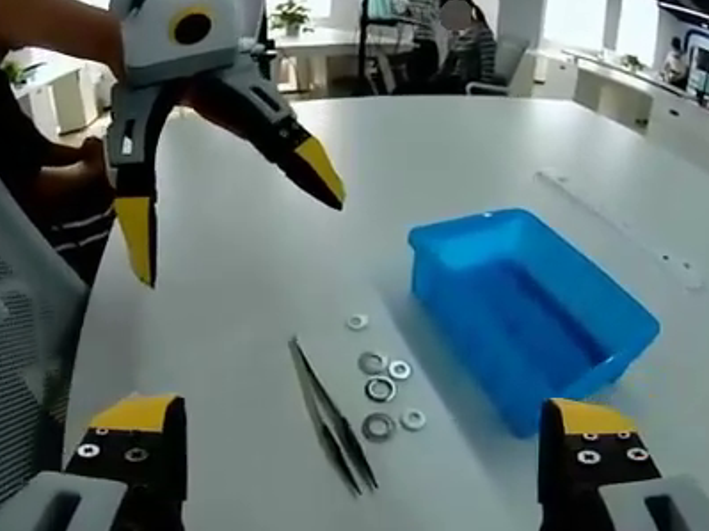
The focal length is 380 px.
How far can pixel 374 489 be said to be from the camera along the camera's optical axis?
0.574 ft

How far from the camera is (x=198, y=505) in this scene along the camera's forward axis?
159mm

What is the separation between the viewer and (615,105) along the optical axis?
8.099 feet

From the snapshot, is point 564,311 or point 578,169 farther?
point 578,169

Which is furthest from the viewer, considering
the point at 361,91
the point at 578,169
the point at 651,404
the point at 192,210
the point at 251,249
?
the point at 361,91

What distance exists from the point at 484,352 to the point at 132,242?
214mm

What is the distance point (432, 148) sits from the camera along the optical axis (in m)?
0.554

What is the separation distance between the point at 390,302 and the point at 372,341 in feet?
0.139

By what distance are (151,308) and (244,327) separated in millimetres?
85

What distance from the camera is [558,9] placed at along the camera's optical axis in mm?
3564

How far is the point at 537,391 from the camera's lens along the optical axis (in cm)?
17.2

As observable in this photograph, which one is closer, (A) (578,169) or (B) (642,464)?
(B) (642,464)

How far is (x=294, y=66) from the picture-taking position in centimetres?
324.4

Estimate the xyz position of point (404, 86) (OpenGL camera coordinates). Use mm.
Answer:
(316, 1148, -2200)

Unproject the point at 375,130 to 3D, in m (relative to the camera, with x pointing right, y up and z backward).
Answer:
(0.036, 0.230, -0.611)

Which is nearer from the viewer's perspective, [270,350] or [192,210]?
[270,350]

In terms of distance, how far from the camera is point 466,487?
17.3 cm

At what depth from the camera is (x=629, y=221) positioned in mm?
396

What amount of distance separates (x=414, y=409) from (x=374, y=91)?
2416mm

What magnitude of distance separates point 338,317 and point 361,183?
8.69 inches

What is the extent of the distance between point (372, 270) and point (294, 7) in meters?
3.191

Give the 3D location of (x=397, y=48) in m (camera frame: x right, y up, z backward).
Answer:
(0.263, 1.361, -2.076)

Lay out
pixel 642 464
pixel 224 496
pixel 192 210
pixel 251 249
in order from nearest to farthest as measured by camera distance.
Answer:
pixel 642 464
pixel 224 496
pixel 251 249
pixel 192 210
